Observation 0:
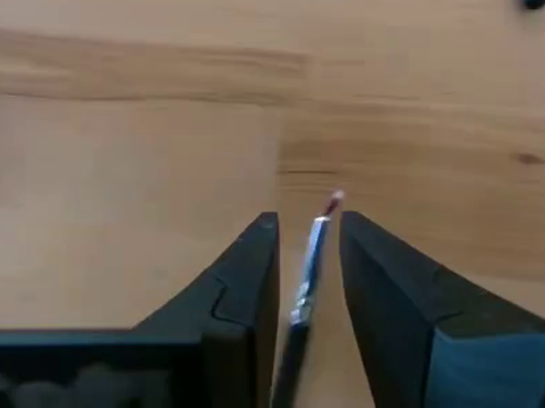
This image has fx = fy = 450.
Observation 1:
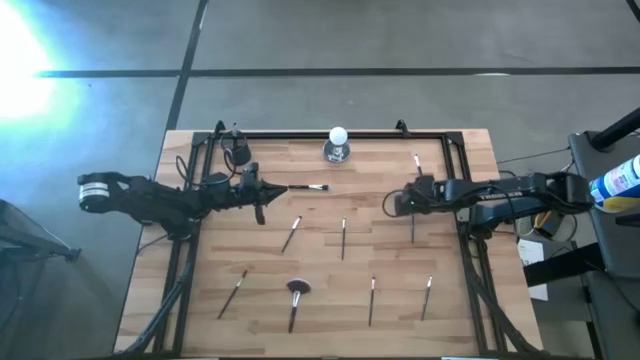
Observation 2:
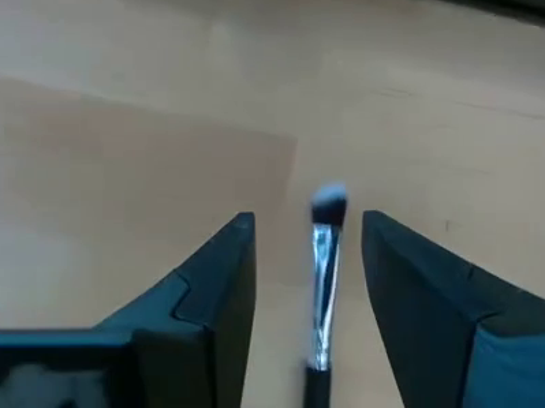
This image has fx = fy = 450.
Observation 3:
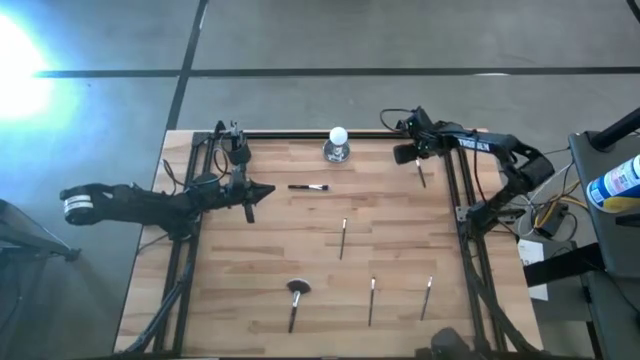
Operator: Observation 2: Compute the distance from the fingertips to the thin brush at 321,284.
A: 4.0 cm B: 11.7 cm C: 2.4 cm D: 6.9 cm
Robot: A
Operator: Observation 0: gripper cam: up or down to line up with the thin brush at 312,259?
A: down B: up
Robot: A
